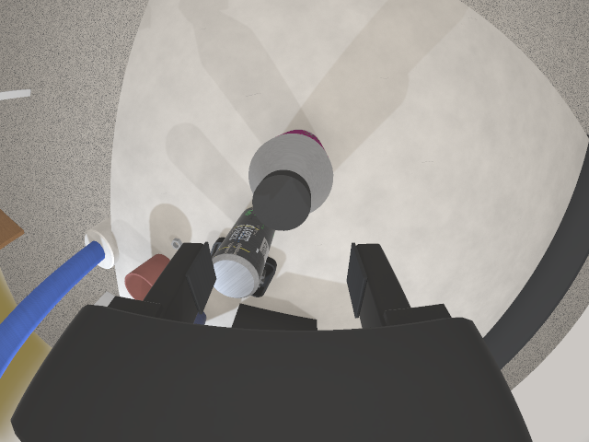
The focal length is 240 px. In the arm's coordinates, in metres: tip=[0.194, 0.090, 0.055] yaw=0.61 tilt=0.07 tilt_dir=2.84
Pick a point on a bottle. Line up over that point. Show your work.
Bottle: at (285, 188)
Spot straight below the gripper: (289, 216)
Offset right in the image ≈ 0.003 m
Offset up in the image ≈ 0.034 m
Image right, in the arm's axes = (cos(yaw), sin(yaw)) = (cos(0.61), sin(0.61)) = (0.820, 0.573)
Image up, in the arm's axes = (-sin(yaw), cos(yaw)) = (-0.573, 0.820)
Move = offset right × image right + offset up × image up = 0.003 × (0.820, 0.573) + 0.034 × (-0.573, 0.820) = (-0.017, 0.030) m
Target = tip + move = (0.194, 0.090) + (-0.017, 0.030) = (0.177, 0.120) m
Distance to move = √((-0.017)² + 0.030²) = 0.034 m
Already lined up (within 0.02 m)? 0.034 ≥ 0.02, so no
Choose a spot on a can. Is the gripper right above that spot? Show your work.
Can: at (242, 256)
Spot straight below the gripper: (289, 216)
Offset right in the image ≈ -0.045 m
Offset up in the image ≈ -0.048 m
Image right, in the arm's axes = (cos(yaw), sin(yaw)) = (cos(0.61), sin(0.61)) = (0.820, 0.573)
Image up, in the arm's axes = (-sin(yaw), cos(yaw)) = (-0.573, 0.820)
Move = offset right × image right + offset up × image up = -0.045 × (0.820, 0.573) + (-0.048) × (-0.573, 0.820) = (-0.009, -0.065) m
Target = tip + move = (0.194, 0.090) + (-0.009, -0.065) = (0.185, 0.025) m
Distance to move = √((-0.009)² + (-0.065)²) = 0.066 m
Lined up (within 0.02 m)? 0.066 ≥ 0.02, so no
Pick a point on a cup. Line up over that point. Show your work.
Cup: at (147, 273)
Spot straight below the gripper: (289, 216)
Offset right in the image ≈ -0.227 m
Offset up in the image ≈ -0.131 m
Image right, in the arm's axes = (cos(yaw), sin(yaw)) = (cos(0.61), sin(0.61)) = (0.820, 0.573)
Image up, in the arm's axes = (-sin(yaw), cos(yaw)) = (-0.573, 0.820)
Move = offset right × image right + offset up × image up = -0.227 × (0.820, 0.573) + (-0.131) × (-0.573, 0.820) = (-0.111, -0.237) m
Target = tip + move = (0.194, 0.090) + (-0.111, -0.237) = (0.083, -0.147) m
Distance to move = √((-0.111)² + (-0.237)²) = 0.262 m
Already lined up (within 0.02 m)? 0.262 ≥ 0.02, so no
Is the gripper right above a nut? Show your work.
Nut: at (175, 245)
Spot straight below the gripper: (289, 216)
Offset right in the image ≈ -0.203 m
Offset up in the image ≈ -0.113 m
Image right, in the arm's axes = (cos(yaw), sin(yaw)) = (cos(0.61), sin(0.61)) = (0.820, 0.573)
Image up, in the arm's axes = (-sin(yaw), cos(yaw)) = (-0.573, 0.820)
Move = offset right × image right + offset up × image up = -0.203 × (0.820, 0.573) + (-0.113) × (-0.573, 0.820) = (-0.102, -0.209) m
Target = tip + move = (0.194, 0.090) + (-0.102, -0.209) = (0.092, -0.119) m
Distance to move = √((-0.102)² + (-0.209)²) = 0.233 m
Lined up (within 0.02 m)? 0.233 ≥ 0.02, so no
